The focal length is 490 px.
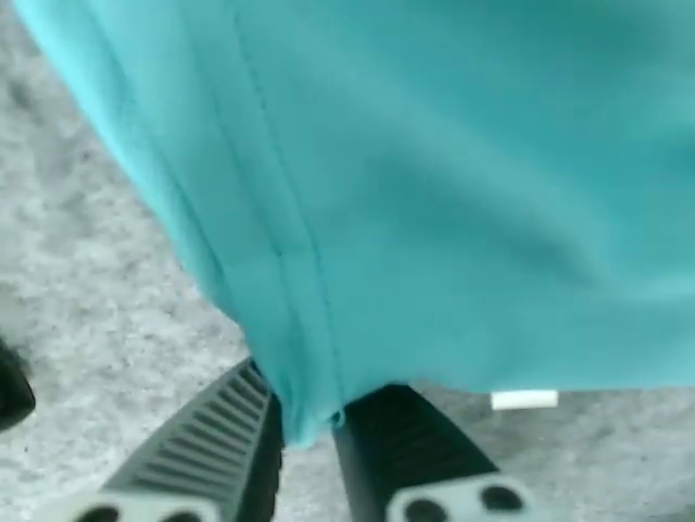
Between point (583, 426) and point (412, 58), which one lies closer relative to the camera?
point (412, 58)

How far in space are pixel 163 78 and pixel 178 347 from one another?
2.75 inches

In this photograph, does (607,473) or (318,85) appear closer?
(318,85)

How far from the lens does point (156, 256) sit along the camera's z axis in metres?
0.106

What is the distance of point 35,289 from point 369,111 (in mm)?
84

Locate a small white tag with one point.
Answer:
(525,399)

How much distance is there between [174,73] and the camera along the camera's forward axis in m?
0.084

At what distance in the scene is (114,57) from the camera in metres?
0.082

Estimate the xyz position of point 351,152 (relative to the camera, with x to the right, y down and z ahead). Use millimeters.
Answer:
(2, -20, 95)

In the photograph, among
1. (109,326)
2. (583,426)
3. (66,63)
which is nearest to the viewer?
(66,63)

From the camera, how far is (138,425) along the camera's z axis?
5.87 inches

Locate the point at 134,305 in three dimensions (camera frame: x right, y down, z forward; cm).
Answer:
(-4.8, 1.1, 11.7)

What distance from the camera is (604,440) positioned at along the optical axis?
0.182 meters

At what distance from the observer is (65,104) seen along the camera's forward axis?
88 mm

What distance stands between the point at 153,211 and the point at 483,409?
121 mm

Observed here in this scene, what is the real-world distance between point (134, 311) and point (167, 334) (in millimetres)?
11

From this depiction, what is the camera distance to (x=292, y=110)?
0.089m

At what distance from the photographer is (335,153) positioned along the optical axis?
0.095 metres
